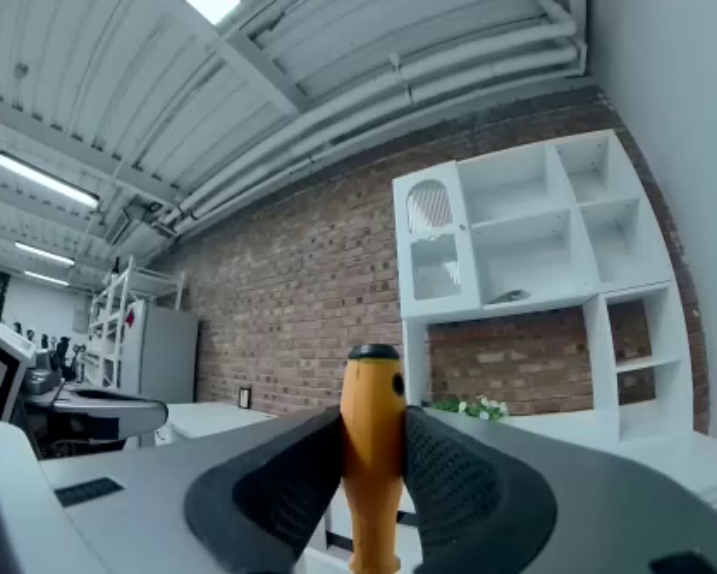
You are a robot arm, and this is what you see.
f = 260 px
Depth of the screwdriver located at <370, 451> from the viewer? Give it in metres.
0.10 m.
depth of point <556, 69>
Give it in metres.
0.97 m.
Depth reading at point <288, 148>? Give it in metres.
1.80 m.
